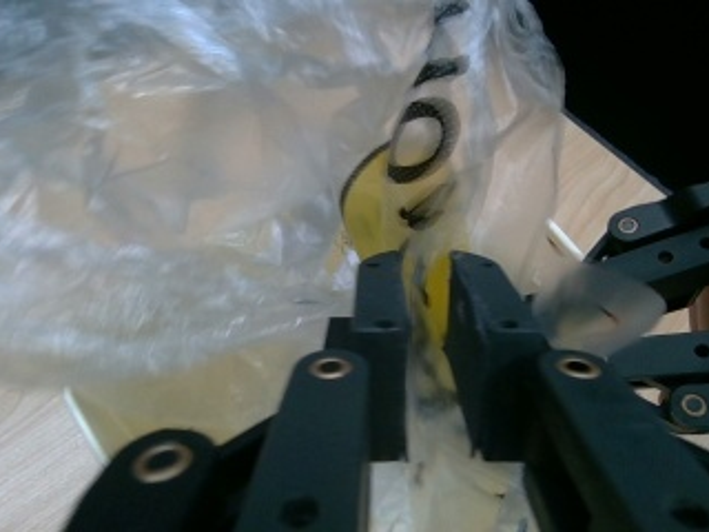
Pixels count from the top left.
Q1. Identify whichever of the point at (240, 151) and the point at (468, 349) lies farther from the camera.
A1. point at (240, 151)

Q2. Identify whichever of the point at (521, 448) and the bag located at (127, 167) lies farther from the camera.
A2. bag located at (127, 167)

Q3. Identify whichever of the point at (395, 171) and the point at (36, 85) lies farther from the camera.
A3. point at (36, 85)

